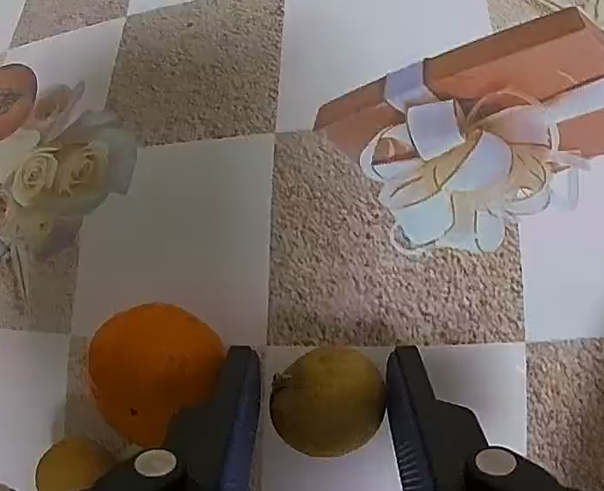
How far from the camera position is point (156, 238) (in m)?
0.16

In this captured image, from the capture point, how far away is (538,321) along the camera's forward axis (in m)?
0.12

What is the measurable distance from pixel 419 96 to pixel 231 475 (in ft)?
0.37

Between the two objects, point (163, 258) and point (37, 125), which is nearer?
point (163, 258)

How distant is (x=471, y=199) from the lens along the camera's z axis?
0.445 ft

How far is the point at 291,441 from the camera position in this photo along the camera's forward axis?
117mm

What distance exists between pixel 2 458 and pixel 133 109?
0.426ft

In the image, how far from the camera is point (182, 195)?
0.525 feet

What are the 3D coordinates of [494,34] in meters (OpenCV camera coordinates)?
(0.058, -0.063, 0.146)

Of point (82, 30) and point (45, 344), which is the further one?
point (82, 30)

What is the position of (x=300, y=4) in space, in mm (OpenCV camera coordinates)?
(-1, -80, 168)

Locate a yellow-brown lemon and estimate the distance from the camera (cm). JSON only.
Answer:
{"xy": [327, 401], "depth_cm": 11.1}

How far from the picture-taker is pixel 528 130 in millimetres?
136

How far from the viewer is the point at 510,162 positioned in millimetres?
135

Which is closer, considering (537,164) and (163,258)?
(537,164)

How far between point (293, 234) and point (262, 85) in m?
0.05

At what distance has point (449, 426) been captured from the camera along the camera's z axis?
3.51 inches
